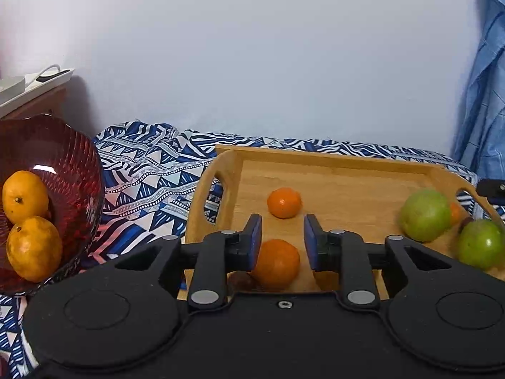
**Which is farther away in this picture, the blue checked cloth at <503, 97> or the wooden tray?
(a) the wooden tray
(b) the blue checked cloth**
(b) the blue checked cloth

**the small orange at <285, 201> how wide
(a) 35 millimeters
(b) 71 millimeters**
(a) 35 millimeters

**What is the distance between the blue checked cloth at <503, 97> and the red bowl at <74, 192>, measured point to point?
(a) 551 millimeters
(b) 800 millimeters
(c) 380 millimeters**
(b) 800 millimeters

